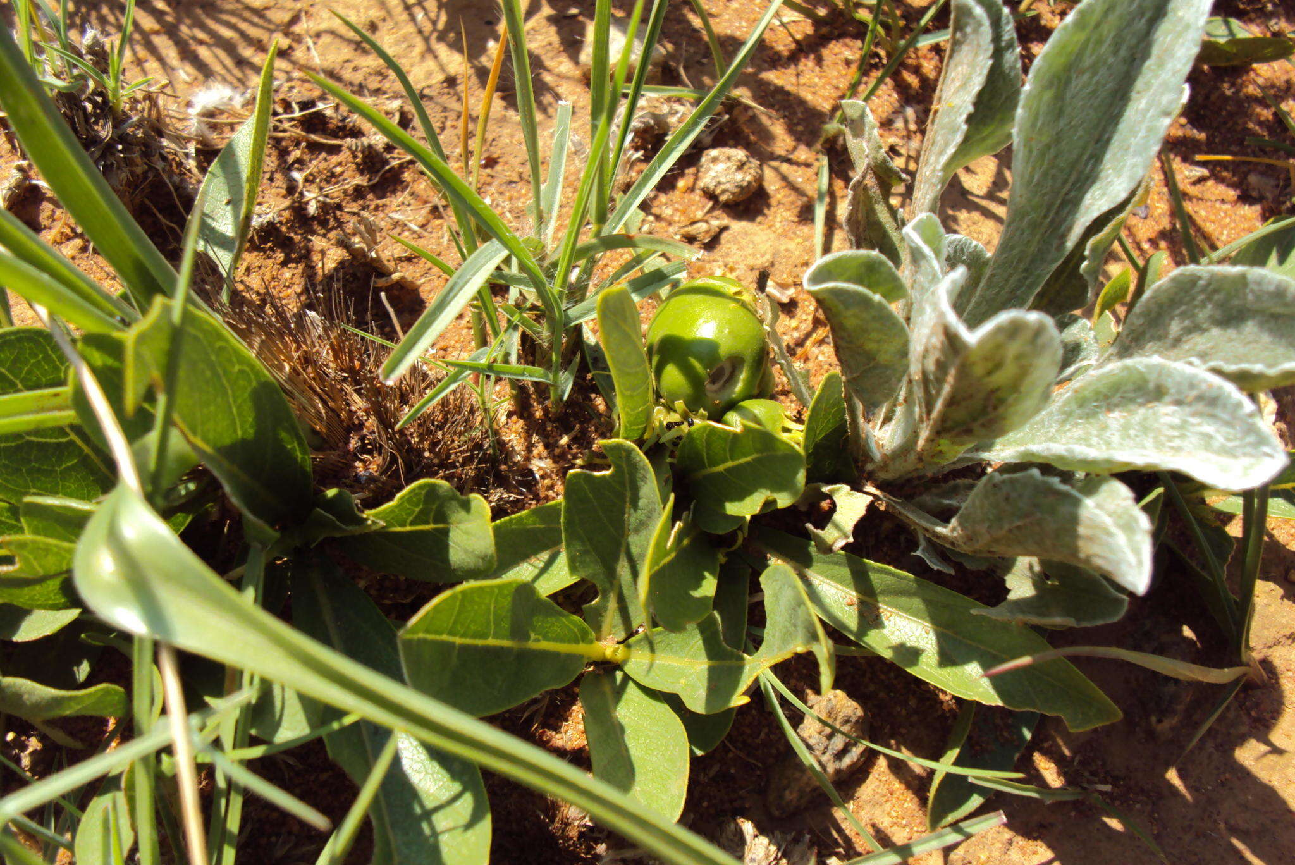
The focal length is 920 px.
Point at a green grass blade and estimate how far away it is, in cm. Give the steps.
Position in the image: (449, 186)
Edges: (310, 75), (558, 308)
Apparent span = √((558 - 310)² + (308 - 75)²) = 340 px
True span ≈ 6.0 cm
Distance = focal length × true span / apparent span = 920 × 6.0 / 340 = 16.2 cm
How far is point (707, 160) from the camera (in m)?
0.250
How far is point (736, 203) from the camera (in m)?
0.248
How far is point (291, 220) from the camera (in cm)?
23.6
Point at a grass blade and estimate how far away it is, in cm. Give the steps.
Position in the image: (443, 310)
Edges: (384, 380), (499, 242)
Apparent span = √((499 - 384)² + (380 - 242)²) = 180 px
True span ≈ 3.2 cm
Distance = focal length × true span / apparent span = 920 × 3.2 / 180 = 16.4 cm
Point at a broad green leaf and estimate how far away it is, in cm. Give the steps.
Position in the image: (938, 635)
Edges: (757, 539), (1114, 720)
Apparent span = √((1114 - 757)² + (720 - 539)²) = 400 px
True span ≈ 7.7 cm
Distance = focal length × true span / apparent span = 920 × 7.7 / 400 = 17.7 cm
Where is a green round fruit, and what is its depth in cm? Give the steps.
Position in the image: (709, 347)
Edges: (690, 282), (725, 411)
Apparent span = √((725 - 690)² + (411 - 282)²) = 134 px
True span ≈ 2.7 cm
Distance = focal length × true span / apparent span = 920 × 2.7 / 134 = 18.5 cm
